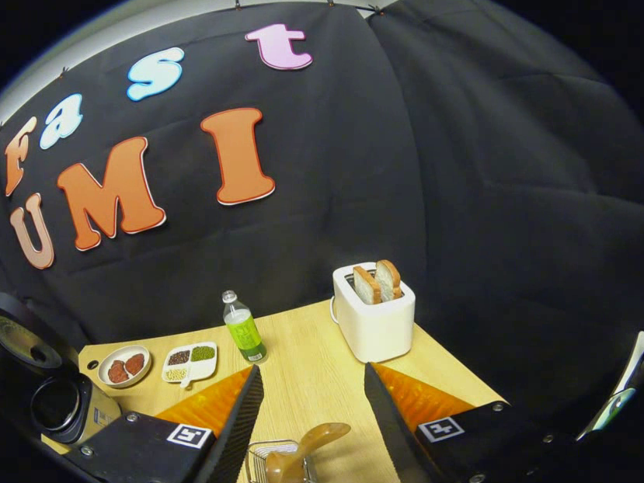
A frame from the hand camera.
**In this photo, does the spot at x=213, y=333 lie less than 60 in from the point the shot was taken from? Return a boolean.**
true

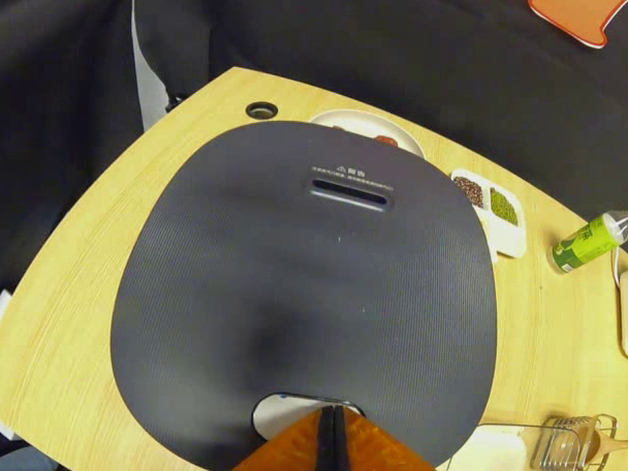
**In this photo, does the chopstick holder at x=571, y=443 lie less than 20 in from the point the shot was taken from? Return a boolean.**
true

